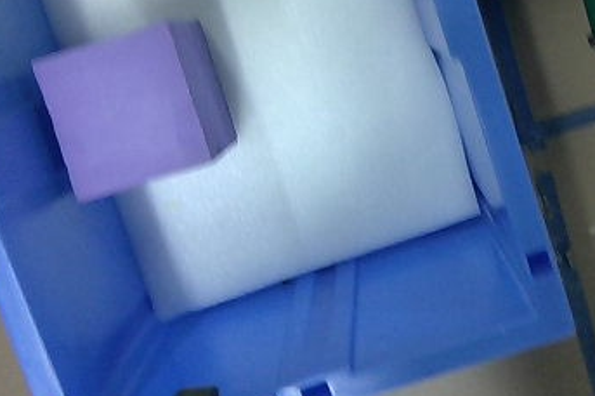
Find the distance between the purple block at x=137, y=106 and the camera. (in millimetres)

340 mm

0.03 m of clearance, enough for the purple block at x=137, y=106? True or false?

false

